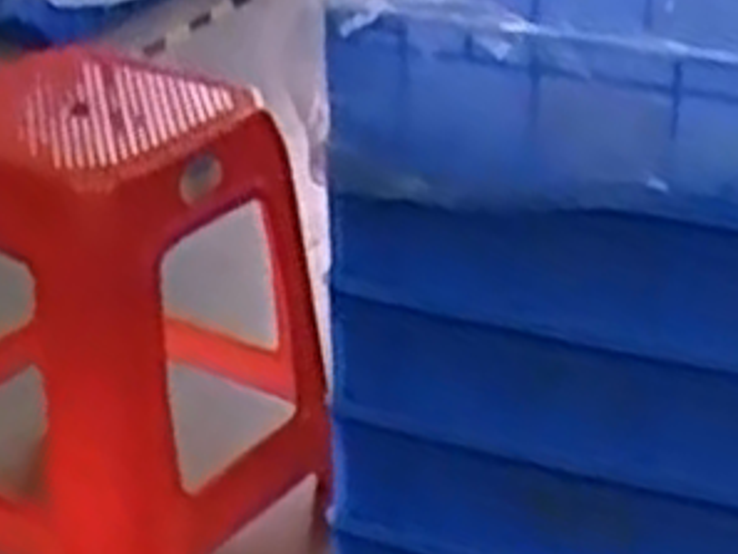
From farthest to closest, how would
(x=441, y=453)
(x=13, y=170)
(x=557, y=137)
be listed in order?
1. (x=13, y=170)
2. (x=441, y=453)
3. (x=557, y=137)

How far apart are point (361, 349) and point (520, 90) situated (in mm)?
249

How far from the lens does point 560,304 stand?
1.23 meters

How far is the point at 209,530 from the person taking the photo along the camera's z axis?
5.698 feet

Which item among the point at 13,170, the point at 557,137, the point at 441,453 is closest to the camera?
the point at 557,137

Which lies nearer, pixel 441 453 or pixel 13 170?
pixel 441 453

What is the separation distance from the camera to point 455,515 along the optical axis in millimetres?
1342

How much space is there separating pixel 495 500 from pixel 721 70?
371mm

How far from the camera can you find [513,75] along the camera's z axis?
3.942ft

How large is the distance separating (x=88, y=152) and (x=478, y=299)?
0.55 m

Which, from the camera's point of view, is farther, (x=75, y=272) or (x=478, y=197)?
(x=75, y=272)

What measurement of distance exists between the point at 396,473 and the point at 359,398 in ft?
0.21

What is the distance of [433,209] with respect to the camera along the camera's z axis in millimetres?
1253

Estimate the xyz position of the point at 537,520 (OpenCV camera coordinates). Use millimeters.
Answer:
(125, 180, 1315)

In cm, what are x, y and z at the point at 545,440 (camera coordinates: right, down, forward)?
(12.8, 11.9, 129.0)

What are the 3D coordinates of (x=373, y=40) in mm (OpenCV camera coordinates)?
(4, -160, 1220)

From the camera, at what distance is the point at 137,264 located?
1.66 metres

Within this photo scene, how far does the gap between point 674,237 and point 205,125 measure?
65.9cm

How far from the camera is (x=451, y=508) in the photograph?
134.0cm

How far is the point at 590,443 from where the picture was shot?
49.96 inches

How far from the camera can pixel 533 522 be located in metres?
1.32

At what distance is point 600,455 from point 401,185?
9.47 inches

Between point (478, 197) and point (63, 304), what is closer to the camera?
point (478, 197)
